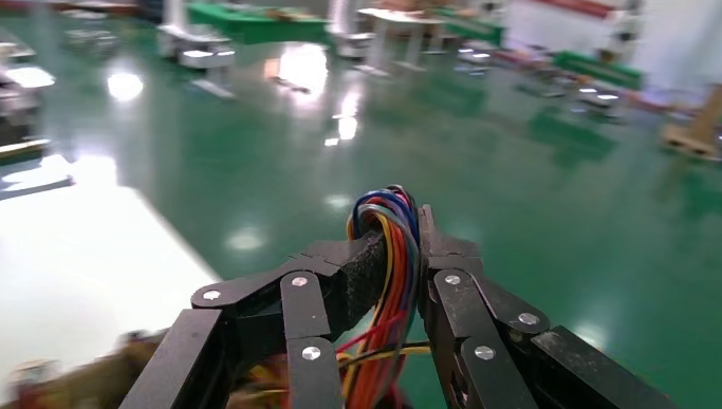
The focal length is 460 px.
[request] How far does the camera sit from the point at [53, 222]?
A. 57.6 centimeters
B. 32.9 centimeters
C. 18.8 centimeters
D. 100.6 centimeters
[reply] D
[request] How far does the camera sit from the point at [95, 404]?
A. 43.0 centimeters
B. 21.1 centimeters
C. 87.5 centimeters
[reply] A
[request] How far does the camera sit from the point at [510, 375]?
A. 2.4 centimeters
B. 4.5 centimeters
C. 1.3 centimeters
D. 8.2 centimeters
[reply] D
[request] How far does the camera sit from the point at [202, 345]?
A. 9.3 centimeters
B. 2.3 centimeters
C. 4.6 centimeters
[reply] A
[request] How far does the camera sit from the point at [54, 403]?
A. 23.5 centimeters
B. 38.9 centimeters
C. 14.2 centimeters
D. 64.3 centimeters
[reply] B
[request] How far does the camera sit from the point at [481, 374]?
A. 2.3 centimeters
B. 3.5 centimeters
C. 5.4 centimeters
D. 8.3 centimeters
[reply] D
